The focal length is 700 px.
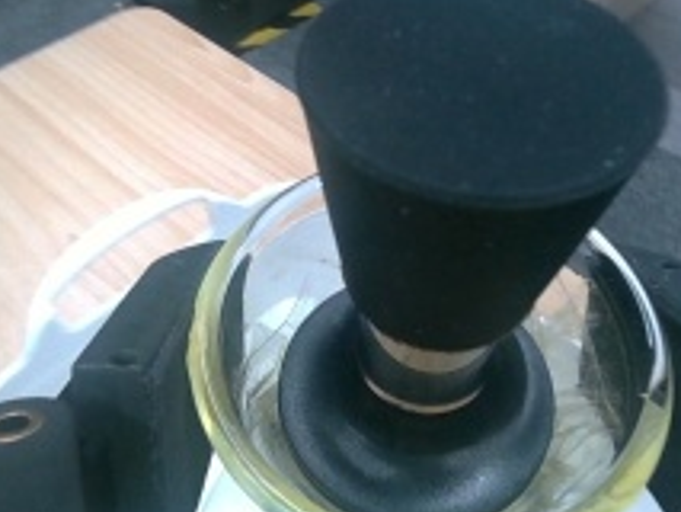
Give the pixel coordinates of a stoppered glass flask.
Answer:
(426,424)

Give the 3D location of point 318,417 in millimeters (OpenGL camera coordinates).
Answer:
(-2, -17, -72)

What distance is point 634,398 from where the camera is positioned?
0.226ft

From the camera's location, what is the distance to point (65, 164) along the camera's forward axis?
1.409 ft

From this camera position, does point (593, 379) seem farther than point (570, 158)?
Yes

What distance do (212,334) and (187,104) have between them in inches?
16.64

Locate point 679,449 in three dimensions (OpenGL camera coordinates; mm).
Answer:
(39, -22, -79)

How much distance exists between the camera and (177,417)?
0.076m

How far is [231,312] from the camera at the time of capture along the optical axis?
77 millimetres

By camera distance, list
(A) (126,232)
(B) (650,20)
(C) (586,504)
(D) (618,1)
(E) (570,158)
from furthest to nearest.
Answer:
(B) (650,20) > (D) (618,1) > (A) (126,232) > (C) (586,504) > (E) (570,158)

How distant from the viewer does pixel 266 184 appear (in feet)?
1.406

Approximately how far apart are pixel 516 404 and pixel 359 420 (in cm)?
1.6

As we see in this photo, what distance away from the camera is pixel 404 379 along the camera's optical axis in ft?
0.211

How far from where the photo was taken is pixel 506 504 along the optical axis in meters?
0.069

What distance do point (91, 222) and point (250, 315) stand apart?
0.351m

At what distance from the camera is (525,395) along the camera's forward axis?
2.80 inches

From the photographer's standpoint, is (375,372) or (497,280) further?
(375,372)
